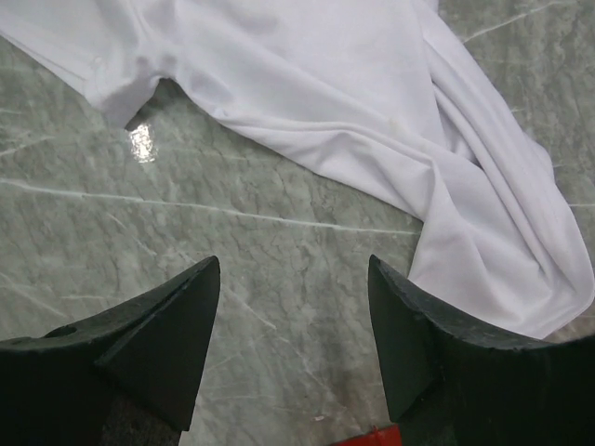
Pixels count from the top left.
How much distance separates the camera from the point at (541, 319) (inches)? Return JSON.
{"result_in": 11.4}
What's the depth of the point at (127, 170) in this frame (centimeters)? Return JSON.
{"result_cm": 26.3}
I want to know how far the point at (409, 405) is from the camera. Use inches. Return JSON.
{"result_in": 3.4}
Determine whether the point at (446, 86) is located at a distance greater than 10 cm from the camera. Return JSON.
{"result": true}
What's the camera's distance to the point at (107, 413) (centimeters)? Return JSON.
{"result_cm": 6.7}
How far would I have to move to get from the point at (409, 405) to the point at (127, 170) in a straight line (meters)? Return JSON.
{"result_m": 0.246}
